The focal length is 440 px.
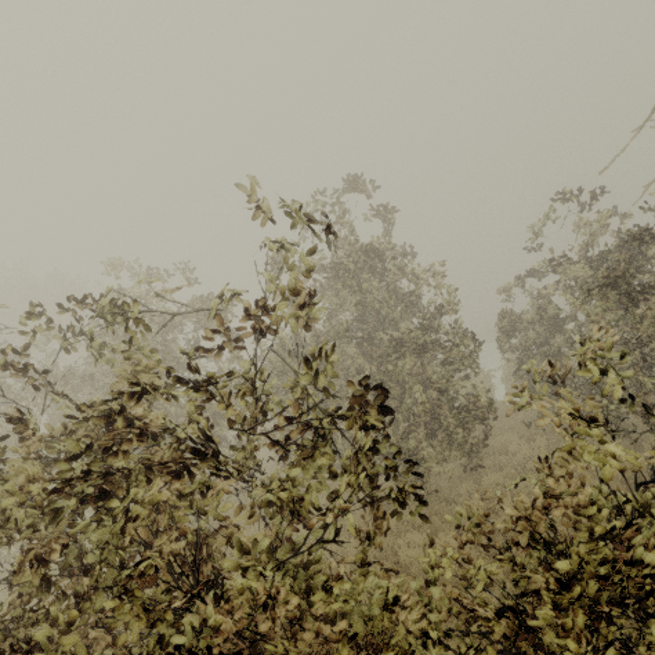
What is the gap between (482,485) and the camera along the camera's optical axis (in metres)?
8.46

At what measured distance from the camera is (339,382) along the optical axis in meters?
10.0

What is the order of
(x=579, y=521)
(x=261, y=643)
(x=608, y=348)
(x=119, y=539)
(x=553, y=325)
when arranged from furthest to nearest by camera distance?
(x=553, y=325)
(x=119, y=539)
(x=261, y=643)
(x=579, y=521)
(x=608, y=348)

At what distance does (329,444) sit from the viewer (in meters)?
2.57

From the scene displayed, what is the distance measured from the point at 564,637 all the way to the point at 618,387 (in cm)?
95

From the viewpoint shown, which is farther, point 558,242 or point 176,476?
point 558,242

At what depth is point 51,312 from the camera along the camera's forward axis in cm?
3070

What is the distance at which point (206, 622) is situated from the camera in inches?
64.6

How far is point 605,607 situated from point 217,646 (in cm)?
136

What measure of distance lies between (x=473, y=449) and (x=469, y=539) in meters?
7.33

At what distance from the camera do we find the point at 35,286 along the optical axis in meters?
32.9

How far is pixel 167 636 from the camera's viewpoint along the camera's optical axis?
78.6 inches

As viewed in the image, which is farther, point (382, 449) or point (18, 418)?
point (18, 418)

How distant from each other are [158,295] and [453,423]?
21.0ft

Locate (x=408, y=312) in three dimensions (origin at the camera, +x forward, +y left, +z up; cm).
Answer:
(987, -184, 30)

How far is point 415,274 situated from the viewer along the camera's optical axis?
10.2 metres

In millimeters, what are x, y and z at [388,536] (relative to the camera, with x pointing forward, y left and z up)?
(7953, -1155, -3878)

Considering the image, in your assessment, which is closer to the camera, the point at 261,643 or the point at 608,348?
the point at 608,348

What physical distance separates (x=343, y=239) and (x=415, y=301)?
195 centimetres

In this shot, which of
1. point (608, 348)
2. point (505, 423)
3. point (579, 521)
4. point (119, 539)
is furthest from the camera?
point (505, 423)

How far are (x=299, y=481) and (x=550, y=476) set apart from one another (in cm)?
127
